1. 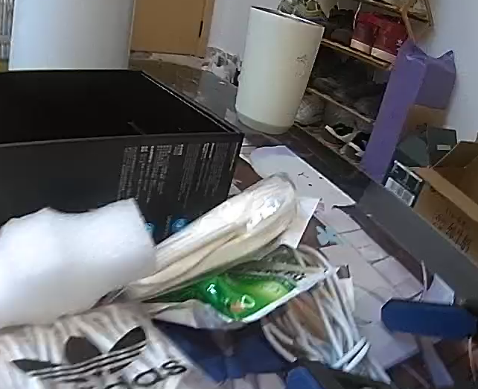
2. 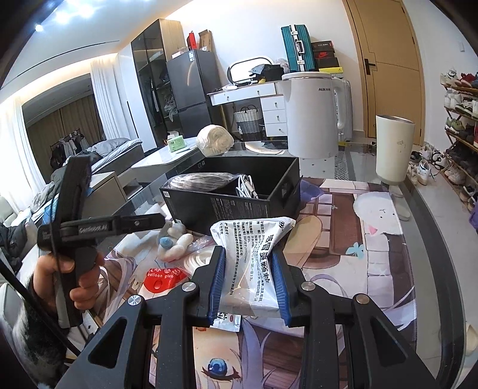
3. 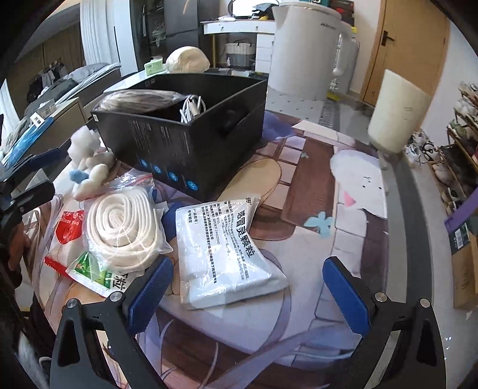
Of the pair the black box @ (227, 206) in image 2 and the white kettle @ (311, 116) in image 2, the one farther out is the white kettle.
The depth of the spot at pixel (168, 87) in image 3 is twenty centimetres.
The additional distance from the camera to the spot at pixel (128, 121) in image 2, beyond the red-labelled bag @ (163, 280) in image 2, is two hundred fifty-four centimetres.
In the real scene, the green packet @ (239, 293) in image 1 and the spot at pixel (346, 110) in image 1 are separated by one hundred sixty-seven centimetres, point to point.
